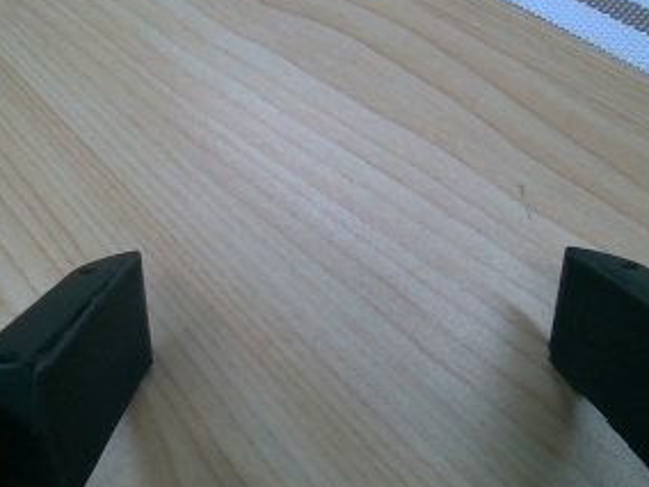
nearer item, the spot at pixel column 188, row 282 vs the spot at pixel column 581, row 88 - The spot at pixel column 188, row 282.
nearer item, the spot at pixel column 90, row 106 vs the spot at pixel column 30, row 270 - The spot at pixel column 30, row 270.
measured depth of the spot at pixel column 551, row 330 - 10.4 centimeters.
the spot at pixel column 389, row 309 camera distance - 10.5 centimeters.
the spot at pixel column 382, row 190 depth value - 11.9 centimeters.
point-to-point distance the spot at pixel column 30, row 270–the spot at pixel column 382, row 190 - 8.1 centimeters.
line length the spot at pixel column 581, row 88 to the spot at pixel column 551, row 330 - 7.2 centimeters.
